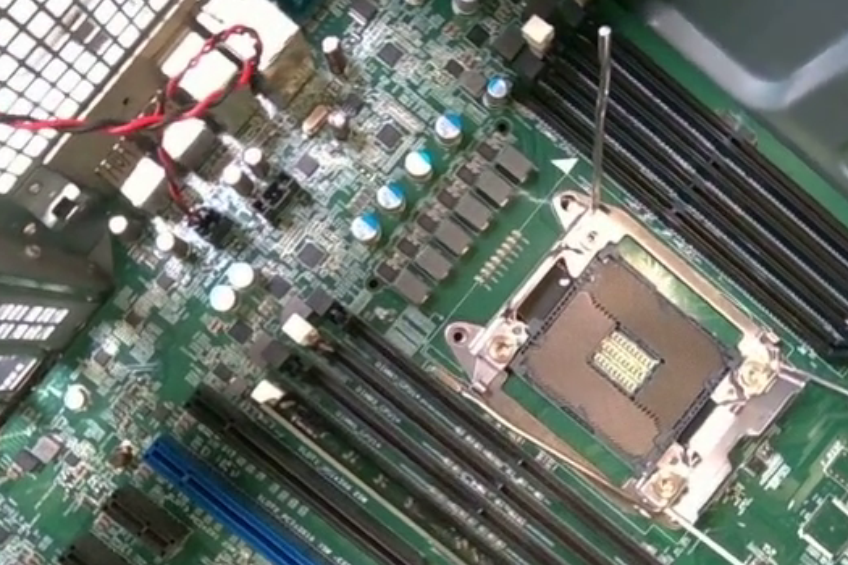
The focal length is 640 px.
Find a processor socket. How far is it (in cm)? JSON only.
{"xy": [624, 359], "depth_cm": 21.2}
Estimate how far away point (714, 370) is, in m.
0.212
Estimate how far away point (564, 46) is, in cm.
19.6
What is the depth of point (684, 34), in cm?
20.9
